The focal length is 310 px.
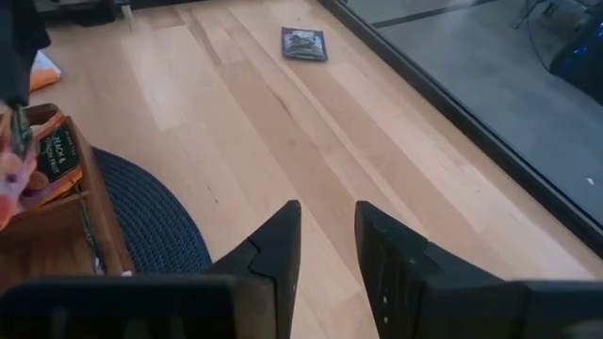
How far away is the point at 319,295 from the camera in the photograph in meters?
0.25

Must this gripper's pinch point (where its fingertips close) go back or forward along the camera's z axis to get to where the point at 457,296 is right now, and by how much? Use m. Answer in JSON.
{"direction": "back", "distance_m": 0.062}

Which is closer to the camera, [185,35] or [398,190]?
[398,190]

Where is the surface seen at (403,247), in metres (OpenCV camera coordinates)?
(0.023, 0.018, 0.071)

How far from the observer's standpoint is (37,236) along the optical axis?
0.736 feet

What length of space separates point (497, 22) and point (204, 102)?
9.413 feet

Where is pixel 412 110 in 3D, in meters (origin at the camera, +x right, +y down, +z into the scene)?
(0.145, -0.076, 0.405)

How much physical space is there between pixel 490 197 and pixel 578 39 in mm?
2367

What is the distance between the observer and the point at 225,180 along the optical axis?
11.92 inches

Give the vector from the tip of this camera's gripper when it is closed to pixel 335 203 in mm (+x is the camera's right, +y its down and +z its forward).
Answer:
(23, 17, 197)

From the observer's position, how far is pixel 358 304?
0.25 meters

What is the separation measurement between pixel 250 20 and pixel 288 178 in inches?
11.60

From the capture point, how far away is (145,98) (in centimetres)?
34.9

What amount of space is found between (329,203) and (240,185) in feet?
0.29

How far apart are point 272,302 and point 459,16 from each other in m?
2.90

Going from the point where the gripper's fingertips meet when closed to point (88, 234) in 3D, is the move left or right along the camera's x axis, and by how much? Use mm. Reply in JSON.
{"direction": "left", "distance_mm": 152}

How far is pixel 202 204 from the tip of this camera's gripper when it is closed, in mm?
203

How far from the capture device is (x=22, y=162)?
8.03 inches

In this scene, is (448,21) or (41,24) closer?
(41,24)

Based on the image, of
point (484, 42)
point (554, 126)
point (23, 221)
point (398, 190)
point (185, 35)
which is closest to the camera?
point (23, 221)

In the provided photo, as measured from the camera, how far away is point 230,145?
32.8 centimetres

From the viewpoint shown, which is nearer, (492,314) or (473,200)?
(492,314)

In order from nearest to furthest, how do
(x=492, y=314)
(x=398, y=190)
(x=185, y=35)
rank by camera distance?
(x=492, y=314)
(x=398, y=190)
(x=185, y=35)

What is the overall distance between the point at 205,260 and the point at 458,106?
1.146 ft

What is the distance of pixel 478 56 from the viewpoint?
2.07 metres

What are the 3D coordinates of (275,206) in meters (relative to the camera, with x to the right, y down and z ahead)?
(-0.026, 0.037, 0.295)

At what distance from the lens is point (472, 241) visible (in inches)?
11.99
